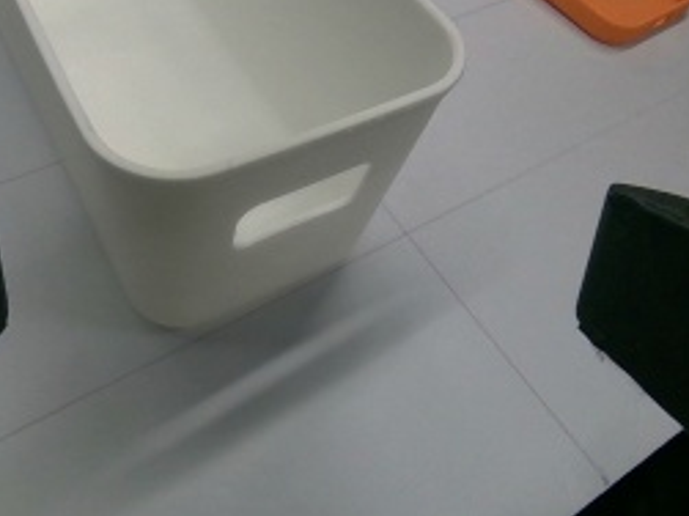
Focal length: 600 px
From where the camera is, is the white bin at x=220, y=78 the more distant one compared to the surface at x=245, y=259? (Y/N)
Y.
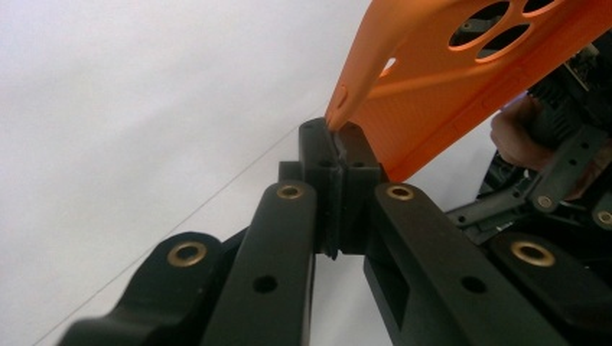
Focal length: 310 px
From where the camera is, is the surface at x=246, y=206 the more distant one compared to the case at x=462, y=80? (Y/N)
Y.
